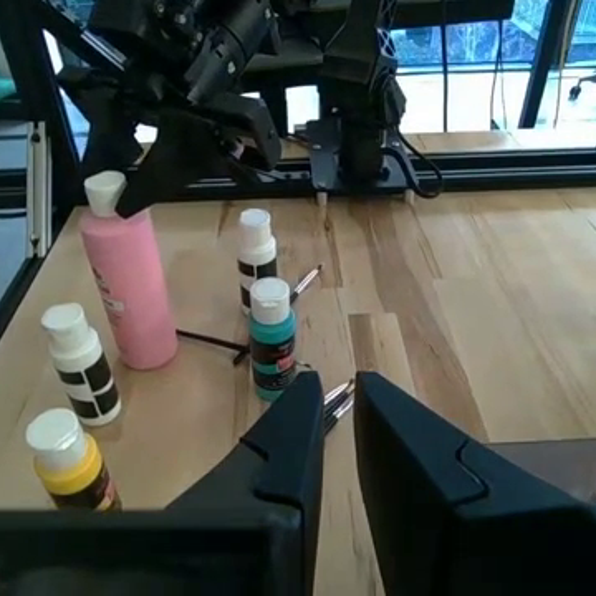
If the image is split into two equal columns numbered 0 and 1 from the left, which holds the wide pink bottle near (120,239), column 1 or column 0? column 0
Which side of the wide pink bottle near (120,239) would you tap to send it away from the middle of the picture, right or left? right
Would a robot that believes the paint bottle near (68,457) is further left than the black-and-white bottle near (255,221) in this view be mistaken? no
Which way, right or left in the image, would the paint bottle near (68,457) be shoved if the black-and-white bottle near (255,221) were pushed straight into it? left
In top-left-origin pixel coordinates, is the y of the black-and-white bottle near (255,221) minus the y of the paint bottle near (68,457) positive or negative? negative
